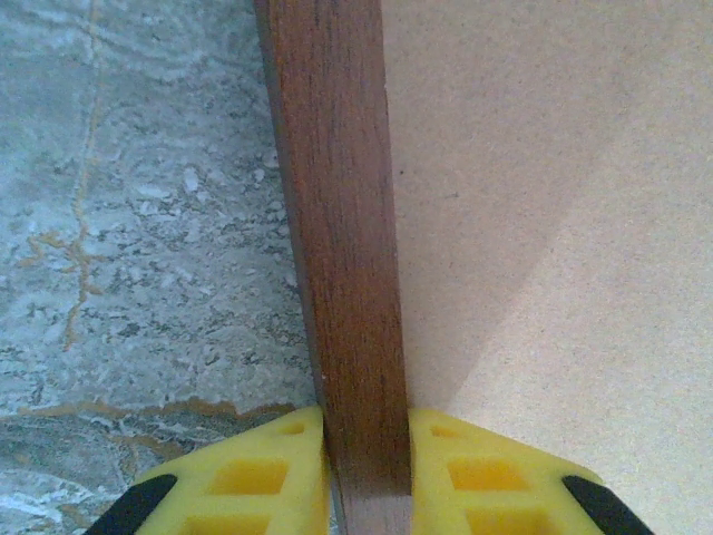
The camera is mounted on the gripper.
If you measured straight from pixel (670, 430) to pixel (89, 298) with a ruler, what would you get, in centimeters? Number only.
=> 14.7
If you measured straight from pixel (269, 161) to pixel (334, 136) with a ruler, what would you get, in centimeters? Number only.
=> 1.4
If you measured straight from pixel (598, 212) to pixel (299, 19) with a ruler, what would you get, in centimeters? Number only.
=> 7.2
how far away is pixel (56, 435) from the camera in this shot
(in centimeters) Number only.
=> 8.0
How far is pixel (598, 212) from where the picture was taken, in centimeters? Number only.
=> 9.4
